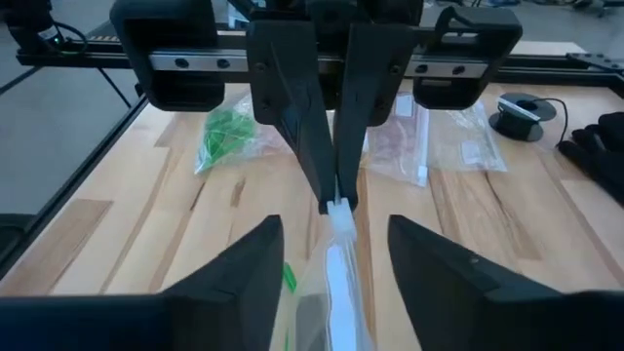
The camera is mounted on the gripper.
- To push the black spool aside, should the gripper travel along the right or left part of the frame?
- right
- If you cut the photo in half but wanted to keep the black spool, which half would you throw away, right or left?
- left
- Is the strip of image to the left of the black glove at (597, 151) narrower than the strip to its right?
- no
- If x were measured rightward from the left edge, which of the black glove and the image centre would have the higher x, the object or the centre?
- the object
